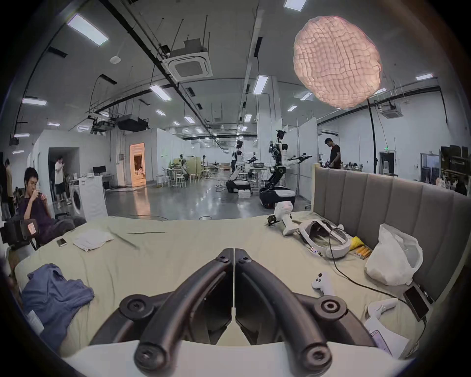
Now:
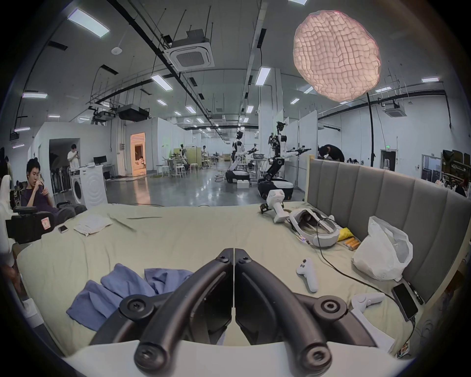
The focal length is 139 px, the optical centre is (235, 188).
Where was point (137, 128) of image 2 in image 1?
[136, 138]
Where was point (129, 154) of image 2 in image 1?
[129, 164]
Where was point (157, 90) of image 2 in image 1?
[156, 100]
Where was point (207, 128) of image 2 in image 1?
[206, 138]
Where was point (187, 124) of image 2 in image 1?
[185, 134]
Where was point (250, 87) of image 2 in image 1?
[247, 96]
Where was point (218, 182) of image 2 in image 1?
[219, 192]
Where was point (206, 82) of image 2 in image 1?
[205, 92]
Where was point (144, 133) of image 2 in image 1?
[144, 143]
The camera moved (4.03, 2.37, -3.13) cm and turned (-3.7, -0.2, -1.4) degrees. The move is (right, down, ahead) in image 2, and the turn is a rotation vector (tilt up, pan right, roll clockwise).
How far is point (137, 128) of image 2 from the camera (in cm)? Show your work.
Match in image 1: (136, 138)
Lens distortion: too large to triangulate
Estimated depth ≈ 559.1 cm
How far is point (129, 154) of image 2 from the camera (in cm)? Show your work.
Match in image 1: (129, 164)
Lens distortion: too large to triangulate
Estimated depth ≈ 575.0 cm
